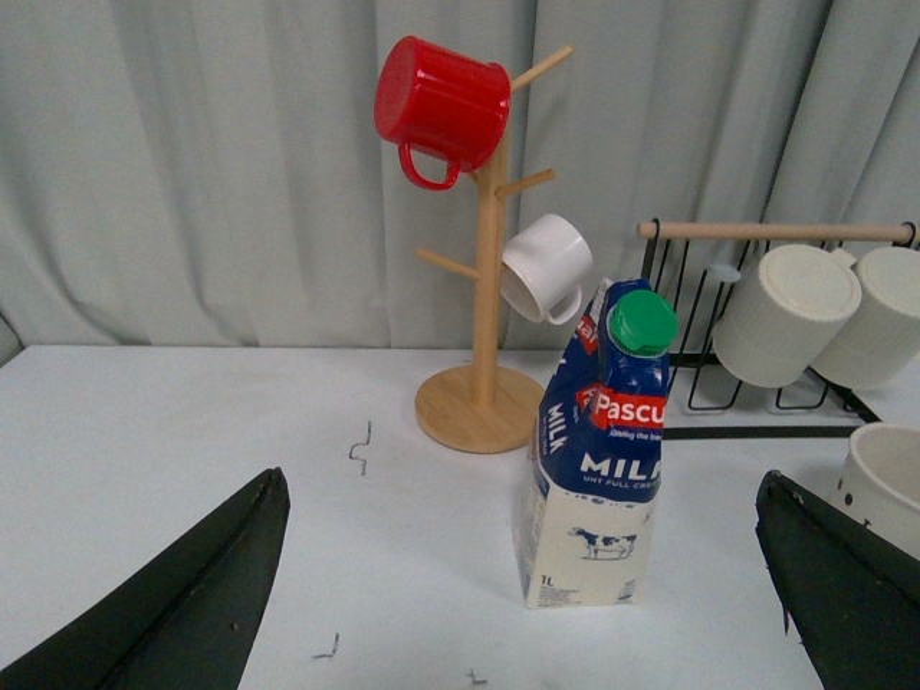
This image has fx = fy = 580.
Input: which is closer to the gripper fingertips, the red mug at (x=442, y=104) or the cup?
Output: the red mug
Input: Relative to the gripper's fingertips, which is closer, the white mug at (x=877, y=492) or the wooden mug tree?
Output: the white mug
